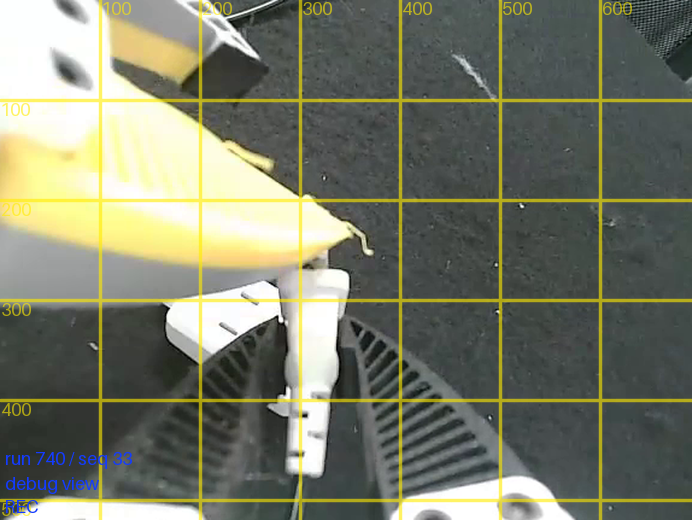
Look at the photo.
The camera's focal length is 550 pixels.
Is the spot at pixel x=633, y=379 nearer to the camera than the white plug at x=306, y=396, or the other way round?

the white plug at x=306, y=396

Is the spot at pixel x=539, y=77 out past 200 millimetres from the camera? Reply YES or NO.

YES

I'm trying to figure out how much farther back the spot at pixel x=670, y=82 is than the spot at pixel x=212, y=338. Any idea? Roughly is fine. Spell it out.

two hundred fifteen millimetres

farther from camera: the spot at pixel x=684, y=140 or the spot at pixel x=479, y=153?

the spot at pixel x=684, y=140

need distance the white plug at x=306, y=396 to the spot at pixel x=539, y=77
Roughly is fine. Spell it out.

two hundred eighty millimetres

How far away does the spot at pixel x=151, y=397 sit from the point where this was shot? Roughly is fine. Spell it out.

one hundred sixty-nine millimetres

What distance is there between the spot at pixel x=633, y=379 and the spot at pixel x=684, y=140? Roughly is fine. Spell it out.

one hundred ninety millimetres

